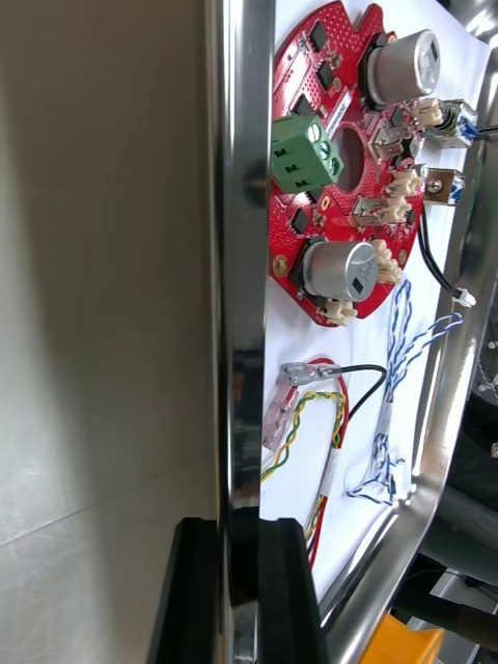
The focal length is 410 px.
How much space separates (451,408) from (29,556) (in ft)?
1.022

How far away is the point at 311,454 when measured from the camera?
8.67 inches

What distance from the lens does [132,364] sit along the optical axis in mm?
123

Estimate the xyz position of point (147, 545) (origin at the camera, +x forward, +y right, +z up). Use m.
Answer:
(0.149, -0.034, -0.078)

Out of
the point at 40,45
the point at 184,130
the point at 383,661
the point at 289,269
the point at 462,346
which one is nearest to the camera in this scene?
the point at 40,45

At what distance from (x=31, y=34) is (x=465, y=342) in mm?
316

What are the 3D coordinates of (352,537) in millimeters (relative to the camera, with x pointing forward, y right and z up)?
(300, 83, -152)

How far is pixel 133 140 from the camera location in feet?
0.340

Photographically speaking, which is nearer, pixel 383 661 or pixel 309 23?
pixel 309 23

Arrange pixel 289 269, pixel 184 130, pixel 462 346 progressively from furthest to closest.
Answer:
pixel 462 346 → pixel 289 269 → pixel 184 130

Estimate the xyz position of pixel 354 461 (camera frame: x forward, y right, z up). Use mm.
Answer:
(262, 73, -83)

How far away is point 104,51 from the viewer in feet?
0.306

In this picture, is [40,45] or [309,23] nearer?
[40,45]

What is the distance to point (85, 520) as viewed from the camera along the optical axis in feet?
0.416

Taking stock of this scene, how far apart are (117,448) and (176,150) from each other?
9.0 centimetres

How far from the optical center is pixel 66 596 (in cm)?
13.0

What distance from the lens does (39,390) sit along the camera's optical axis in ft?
0.346

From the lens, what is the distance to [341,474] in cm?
25.4

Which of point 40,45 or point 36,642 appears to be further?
point 36,642

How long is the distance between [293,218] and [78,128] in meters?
0.080

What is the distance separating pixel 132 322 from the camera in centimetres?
11.9

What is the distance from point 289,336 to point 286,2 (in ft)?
0.392
